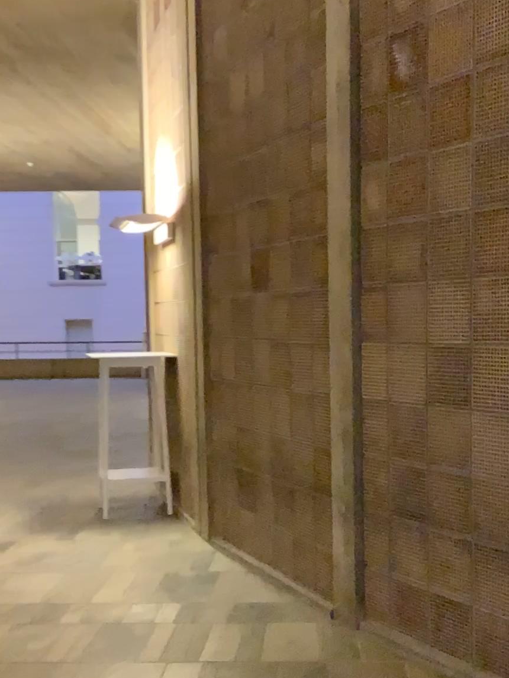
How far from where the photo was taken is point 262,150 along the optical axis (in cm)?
487

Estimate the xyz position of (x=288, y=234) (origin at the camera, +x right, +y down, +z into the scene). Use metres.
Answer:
(0.17, -0.51, 4.71)

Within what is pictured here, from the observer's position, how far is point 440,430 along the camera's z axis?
3.72 meters

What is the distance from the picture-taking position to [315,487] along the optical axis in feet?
15.0

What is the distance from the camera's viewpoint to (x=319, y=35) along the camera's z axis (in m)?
4.47

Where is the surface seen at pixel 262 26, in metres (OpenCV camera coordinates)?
(0.04, -1.53, 4.73)

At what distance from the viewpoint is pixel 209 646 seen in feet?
13.2

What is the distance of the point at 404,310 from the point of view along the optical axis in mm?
3899

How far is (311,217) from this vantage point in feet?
14.9

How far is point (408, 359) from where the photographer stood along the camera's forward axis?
3879mm

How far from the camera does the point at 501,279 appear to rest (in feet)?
11.2
